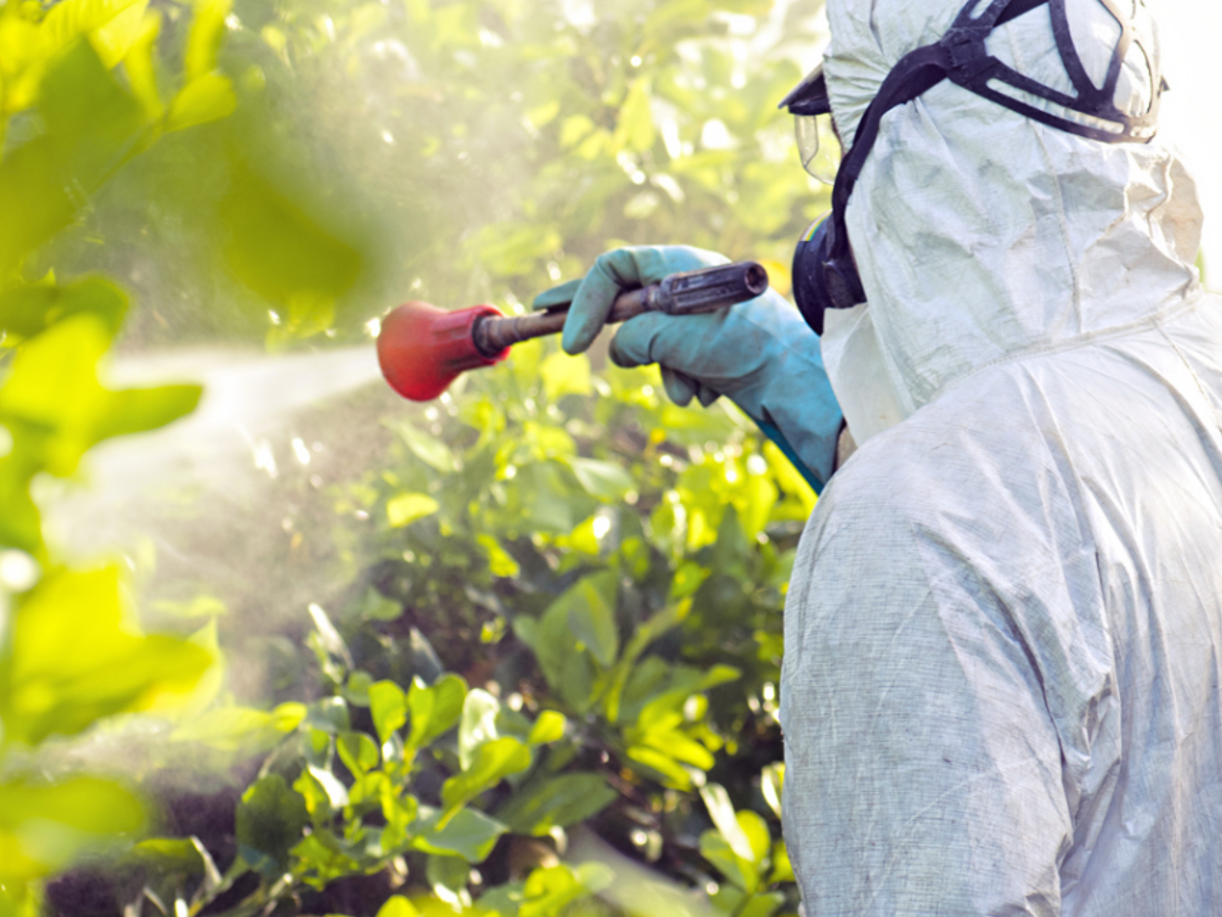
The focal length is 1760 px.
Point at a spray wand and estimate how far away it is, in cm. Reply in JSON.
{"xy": [492, 333], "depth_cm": 123.7}
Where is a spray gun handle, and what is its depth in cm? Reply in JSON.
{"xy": [634, 304], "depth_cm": 125.6}
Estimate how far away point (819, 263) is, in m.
1.157
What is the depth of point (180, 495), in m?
1.139
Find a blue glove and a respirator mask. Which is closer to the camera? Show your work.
Blue glove: at (714, 352), depth ≈ 131.1 cm
Respirator mask: at (991, 81), depth ≈ 100.3 cm
Depths: 100.3 < 131.1
Closer: respirator mask
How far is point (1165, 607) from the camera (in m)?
0.918
